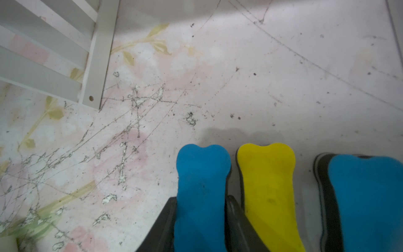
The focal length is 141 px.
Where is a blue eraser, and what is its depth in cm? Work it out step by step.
Pixel: (201, 175)
Opposite edges: (176, 197), (224, 199)
Span in pixels = sqrt((224 - 176)^2 + (199 - 197)^2) = 48 px
Real span: about 3.0 cm
Depth = focal length * real span / span in pixels = 141 * 3.0 / 48 = 8.8 cm
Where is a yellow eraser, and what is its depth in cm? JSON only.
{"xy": [266, 185], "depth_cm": 9.2}
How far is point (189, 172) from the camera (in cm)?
9.4
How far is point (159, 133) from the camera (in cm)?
14.1
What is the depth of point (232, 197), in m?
0.09
